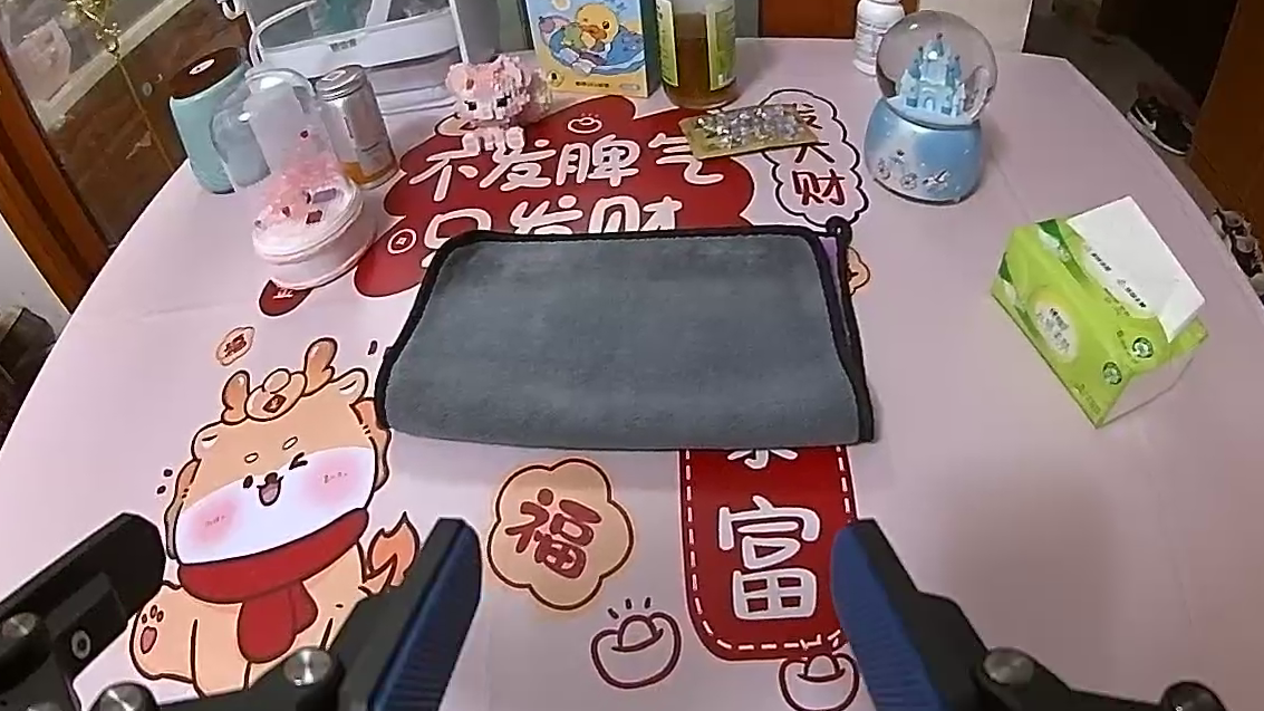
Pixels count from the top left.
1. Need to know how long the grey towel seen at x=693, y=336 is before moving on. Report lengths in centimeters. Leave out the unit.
30.2
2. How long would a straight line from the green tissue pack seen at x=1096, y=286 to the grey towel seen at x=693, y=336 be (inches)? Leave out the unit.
10.5
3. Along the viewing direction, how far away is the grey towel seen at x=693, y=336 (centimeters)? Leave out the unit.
43.8
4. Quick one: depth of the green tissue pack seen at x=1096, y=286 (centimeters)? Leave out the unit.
36.7
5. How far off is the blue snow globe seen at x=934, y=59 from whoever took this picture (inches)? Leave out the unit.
18.1
